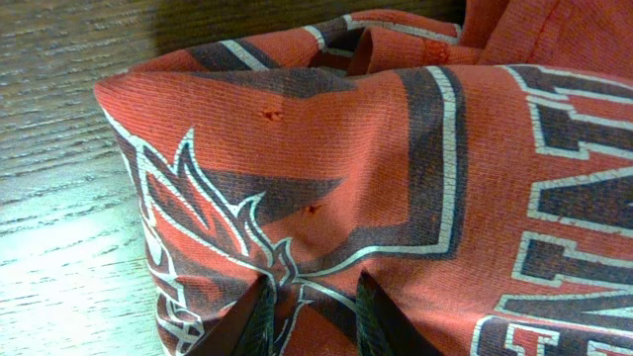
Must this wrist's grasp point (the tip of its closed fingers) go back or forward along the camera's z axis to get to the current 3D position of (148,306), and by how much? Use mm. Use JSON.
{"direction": "forward", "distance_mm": 23}

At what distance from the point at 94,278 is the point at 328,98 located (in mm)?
101

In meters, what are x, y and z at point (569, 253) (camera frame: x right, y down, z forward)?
(0.057, 0.017, 0.072)

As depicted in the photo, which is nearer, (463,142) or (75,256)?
(463,142)

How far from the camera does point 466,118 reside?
0.07 m

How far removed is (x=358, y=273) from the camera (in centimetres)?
8.3

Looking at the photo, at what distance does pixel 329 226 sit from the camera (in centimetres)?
7.6

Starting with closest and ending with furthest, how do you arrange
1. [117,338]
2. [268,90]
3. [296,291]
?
[268,90]
[296,291]
[117,338]

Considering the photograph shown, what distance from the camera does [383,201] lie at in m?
0.07

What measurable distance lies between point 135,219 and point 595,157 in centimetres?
12.2

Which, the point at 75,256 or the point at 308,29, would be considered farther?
the point at 75,256

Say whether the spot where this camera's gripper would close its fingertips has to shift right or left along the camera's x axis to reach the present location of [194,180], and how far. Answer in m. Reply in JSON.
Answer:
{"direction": "left", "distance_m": 0.026}

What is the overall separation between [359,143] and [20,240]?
0.10 metres

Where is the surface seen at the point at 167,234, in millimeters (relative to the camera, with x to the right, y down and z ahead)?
(-37, 14, 80)

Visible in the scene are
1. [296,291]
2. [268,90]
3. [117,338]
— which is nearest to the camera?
[268,90]

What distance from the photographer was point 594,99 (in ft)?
0.24

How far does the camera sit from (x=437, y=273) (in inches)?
3.06

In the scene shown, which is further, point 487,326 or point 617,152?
point 487,326

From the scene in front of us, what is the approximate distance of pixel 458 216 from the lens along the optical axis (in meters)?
0.07

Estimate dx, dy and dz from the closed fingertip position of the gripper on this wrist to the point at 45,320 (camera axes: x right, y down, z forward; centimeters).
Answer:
(-9.5, 1.7, 1.7)

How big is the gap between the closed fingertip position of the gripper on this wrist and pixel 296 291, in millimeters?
9

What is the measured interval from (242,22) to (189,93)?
2.6 centimetres

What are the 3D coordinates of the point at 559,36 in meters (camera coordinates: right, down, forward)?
(0.064, -0.038, 0.084)

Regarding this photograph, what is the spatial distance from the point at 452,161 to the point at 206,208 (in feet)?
0.18

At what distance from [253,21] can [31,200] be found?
8.0 centimetres

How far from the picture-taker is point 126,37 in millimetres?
75

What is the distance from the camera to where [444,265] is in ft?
0.25
